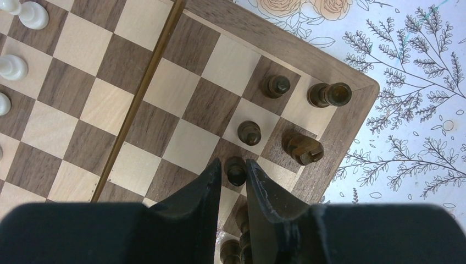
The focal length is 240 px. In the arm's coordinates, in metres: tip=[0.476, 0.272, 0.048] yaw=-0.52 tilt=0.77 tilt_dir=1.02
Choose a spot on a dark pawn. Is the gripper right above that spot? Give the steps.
Dark pawn: pixel (249, 136)
Spot straight below the gripper: (233, 160)
Error right in the picture ≈ 0.009 m
Error up in the picture ≈ 0.018 m
Picture right, in the arm's axes = (cos(yaw), sin(yaw)) = (cos(-0.52), sin(-0.52)) = (0.868, -0.497)
Picture up, in the arm's axes = (-sin(yaw), cos(yaw)) = (0.497, 0.868)
Move = error right × picture right + error up × picture up = 0.009 × (0.868, -0.497) + 0.018 × (0.497, 0.868) = (0.017, 0.011) m
New position = tip + move = (0.476, 0.272) + (0.017, 0.011) = (0.493, 0.283) m
Distance to move = √(0.017² + 0.011²) = 0.02025 m
Lined up (within 0.02 m)? 0.02025 ≥ 0.02, so no
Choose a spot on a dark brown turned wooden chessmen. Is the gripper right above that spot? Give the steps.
Dark brown turned wooden chessmen: pixel (326, 94)
Spot straight below the gripper: (233, 160)
Error right in the picture ≈ 0.052 m
Error up in the picture ≈ 0.042 m
Picture right, in the arm's axes = (cos(yaw), sin(yaw)) = (cos(-0.52), sin(-0.52)) = (0.868, -0.497)
Picture up, in the arm's axes = (-sin(yaw), cos(yaw)) = (0.497, 0.868)
Move = error right × picture right + error up × picture up = 0.052 × (0.868, -0.497) + 0.042 × (0.497, 0.868) = (0.066, 0.011) m
New position = tip + move = (0.476, 0.272) + (0.066, 0.011) = (0.542, 0.283) m
Distance to move = √(0.066² + 0.011²) = 0.067 m
Lined up (within 0.02 m)? 0.067 ≥ 0.02, so no
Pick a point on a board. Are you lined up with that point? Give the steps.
Board: pixel (86, 55)
Spot straight below the gripper: (233, 160)
Error right in the picture ≈ -0.096 m
Error up in the picture ≈ 0.069 m
Picture right, in the arm's axes = (cos(yaw), sin(yaw)) = (cos(-0.52), sin(-0.52)) = (0.868, -0.497)
Picture up, in the arm's axes = (-sin(yaw), cos(yaw)) = (0.497, 0.868)
Move = error right × picture right + error up × picture up = -0.096 × (0.868, -0.497) + 0.069 × (0.497, 0.868) = (-0.049, 0.108) m
New position = tip + move = (0.476, 0.272) + (-0.049, 0.108) = (0.427, 0.380) m
Distance to move = √((-0.049)² + 0.108²) = 0.119 m
Lined up (within 0.02 m)? 0.119 ≥ 0.02, so no
